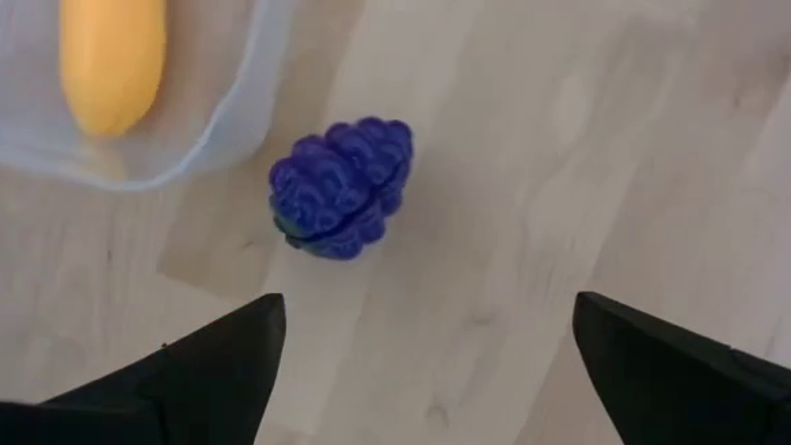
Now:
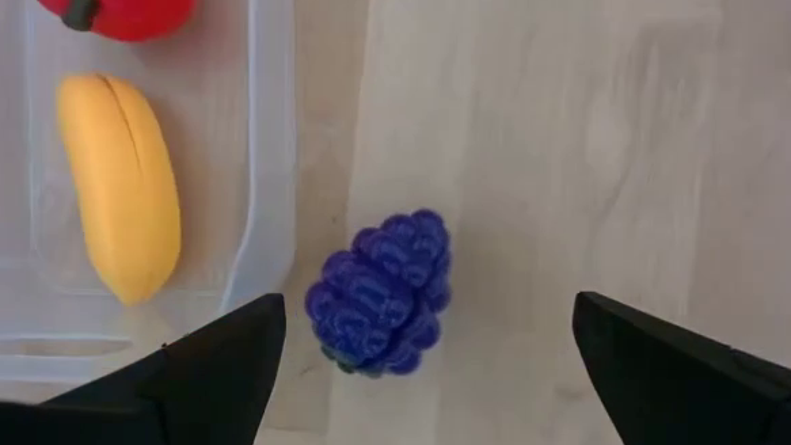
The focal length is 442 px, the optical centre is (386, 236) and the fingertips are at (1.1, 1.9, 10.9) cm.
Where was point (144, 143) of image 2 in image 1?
out of view
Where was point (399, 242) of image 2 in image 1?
[370, 140]
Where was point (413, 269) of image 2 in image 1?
[376, 167]
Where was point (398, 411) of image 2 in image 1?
[328, 297]
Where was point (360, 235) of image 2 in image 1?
[335, 126]
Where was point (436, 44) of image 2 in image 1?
out of view
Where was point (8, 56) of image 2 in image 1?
out of view
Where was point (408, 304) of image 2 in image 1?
[363, 196]
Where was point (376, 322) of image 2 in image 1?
[332, 204]
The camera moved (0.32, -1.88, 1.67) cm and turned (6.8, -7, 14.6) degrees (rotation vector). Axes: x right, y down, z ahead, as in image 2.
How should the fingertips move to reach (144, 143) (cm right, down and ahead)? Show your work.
Match in image 1: out of view, so can't triangulate
Depth ≈ 16.9 cm
Right of the camera ≈ -9.4 cm
Down from the camera ≈ -3.6 cm
From the fingertips = (right, down, depth) - fingertips = (-9.4, -3.6, 16.9) - (1.1, 1.9, 10.9) = (-10.5, -5.5, 6.0) cm
Is that point where the fingertips would close? no
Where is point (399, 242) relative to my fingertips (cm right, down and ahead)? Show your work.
Match in image 1: (370, 140)
Lens distortion: small
Corrected for the turn = (370, 140) rotated by (-6.8, 7, -14.6) degrees = (407, 193)
Disparity in y = 193 - 242 = -49 px
Pixels from centre = 193 - 236 = -43 px
Depth = (focal length * move down - pixels from centre * move ahead) / disparity = (442 * (-1.88) - (-43) * 1.67) / (-49) = (-830.96 - (-71.81)) / (-49) = -759.15 / (-49) = 15.5 cm
Right of the camera = (x - centre x) * depth / focal length = (399 - 386) * 15.5 / 442 = 0.5 cm
Down from the camera = (y - centre y) * depth / focal length = (242 - 236) * 15.5 / 442 = 0.2 cm
From the fingertips = (right, down, depth) - fingertips = (0.5, 0.2, 15.5) - (1.1, 1.9, 10.9) = (-0.6, -1.7, 4.6) cm
Is that point where the fingertips would close? no
